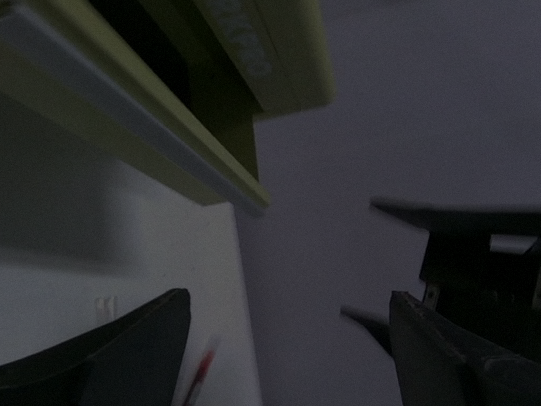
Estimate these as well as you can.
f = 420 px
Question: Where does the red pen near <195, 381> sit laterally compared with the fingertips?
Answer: left 11.2 centimetres

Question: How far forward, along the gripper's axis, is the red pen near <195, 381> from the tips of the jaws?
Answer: ~9.7 centimetres

